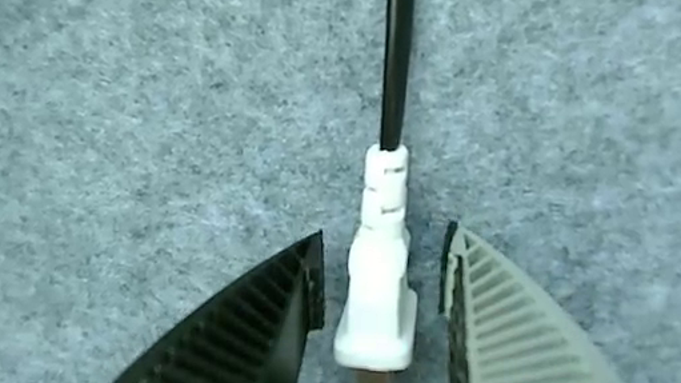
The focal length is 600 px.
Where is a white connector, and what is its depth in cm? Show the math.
Location: (373, 339)
Opposite edges: (371, 370), (393, 151)
Span in the image = √((393 − 371)² + (370 − 151)²) = 220 px
Real span ≈ 5.1 cm
Depth = focal length × real span / span in the image = 600 × 5.1 / 220 = 13.9 cm
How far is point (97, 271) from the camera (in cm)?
17.1
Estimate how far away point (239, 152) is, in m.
0.156
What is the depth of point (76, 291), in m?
0.174
